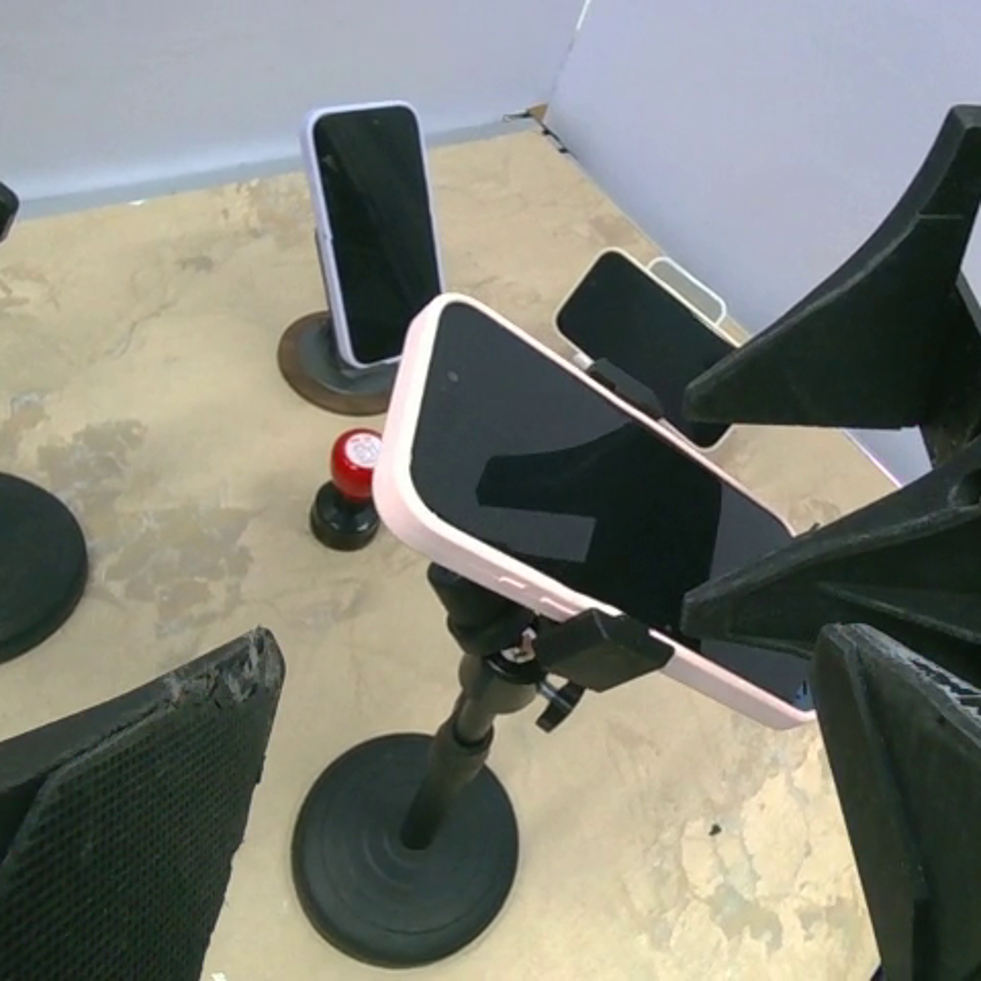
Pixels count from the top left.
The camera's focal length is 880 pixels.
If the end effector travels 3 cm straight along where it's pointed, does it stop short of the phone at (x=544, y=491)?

yep

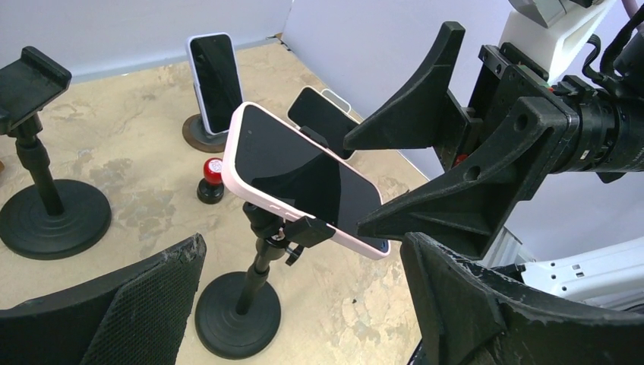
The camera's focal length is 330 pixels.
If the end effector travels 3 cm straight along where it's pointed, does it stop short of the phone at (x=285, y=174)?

yep

